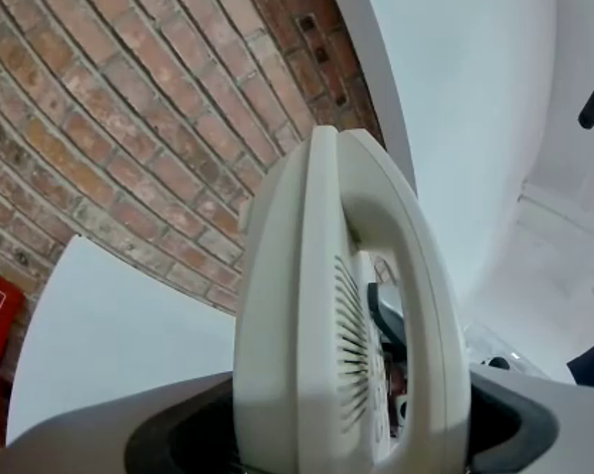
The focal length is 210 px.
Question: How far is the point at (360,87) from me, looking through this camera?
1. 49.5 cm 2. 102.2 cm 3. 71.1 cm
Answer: 1

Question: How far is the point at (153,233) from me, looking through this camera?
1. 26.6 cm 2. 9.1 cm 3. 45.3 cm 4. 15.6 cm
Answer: 3

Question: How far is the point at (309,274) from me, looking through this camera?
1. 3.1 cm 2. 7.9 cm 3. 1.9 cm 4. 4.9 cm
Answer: 2

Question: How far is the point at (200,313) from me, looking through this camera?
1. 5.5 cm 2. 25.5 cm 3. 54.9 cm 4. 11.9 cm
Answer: 3

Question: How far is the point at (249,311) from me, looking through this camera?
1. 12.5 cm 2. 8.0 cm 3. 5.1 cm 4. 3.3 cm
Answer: 2

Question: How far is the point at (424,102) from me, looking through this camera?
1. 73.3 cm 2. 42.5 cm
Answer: 2

